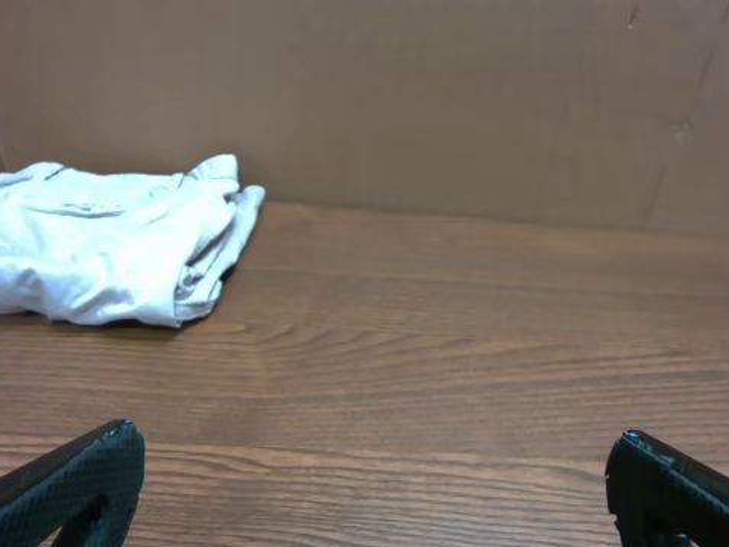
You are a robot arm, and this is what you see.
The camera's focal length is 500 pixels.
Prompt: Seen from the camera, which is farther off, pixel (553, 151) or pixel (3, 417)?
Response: Pixel (553, 151)

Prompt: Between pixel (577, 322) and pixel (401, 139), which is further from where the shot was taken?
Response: Pixel (401, 139)

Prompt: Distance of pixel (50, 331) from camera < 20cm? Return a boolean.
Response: False

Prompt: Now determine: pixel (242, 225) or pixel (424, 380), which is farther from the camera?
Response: Pixel (242, 225)

